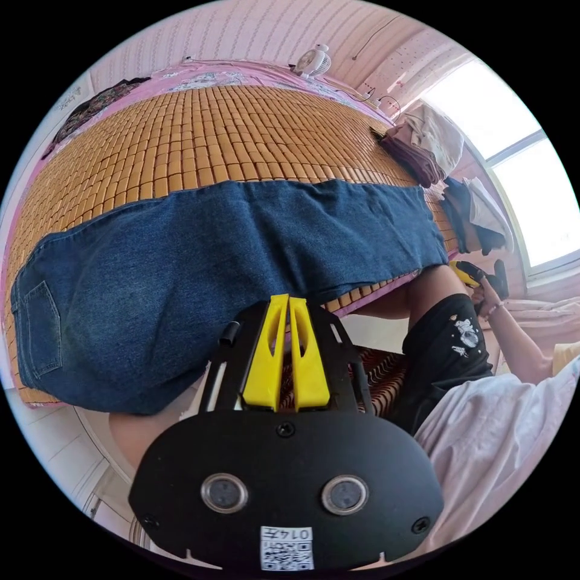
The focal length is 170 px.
the point at (150, 330) z-depth (cm): 15
the point at (307, 374) to the blue jeans at pixel (200, 254) straight line (cm): 20
3D dist the point at (346, 158) to the point at (150, 330) (cm): 57
range the point at (360, 200) to the point at (254, 220) (cm): 24
